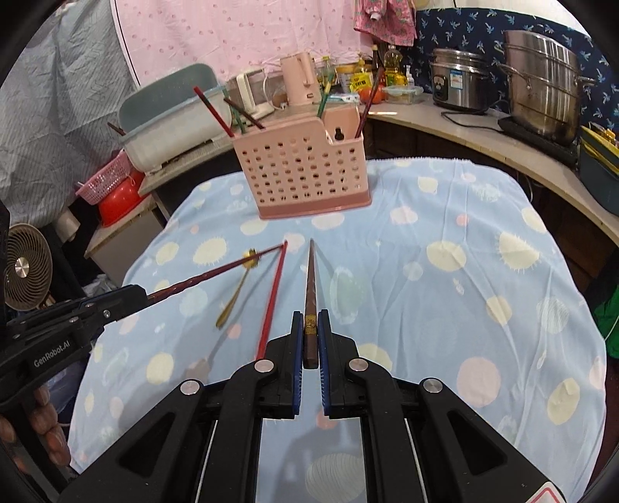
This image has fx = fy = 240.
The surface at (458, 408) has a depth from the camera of 4.8 cm.
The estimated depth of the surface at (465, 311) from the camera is 20.4 cm.
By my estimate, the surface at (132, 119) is 60.6 cm from the camera.
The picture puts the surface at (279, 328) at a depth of 24.6 cm.
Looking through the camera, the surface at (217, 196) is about 47.5 cm away.
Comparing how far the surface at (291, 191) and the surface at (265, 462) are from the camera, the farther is the surface at (291, 191).
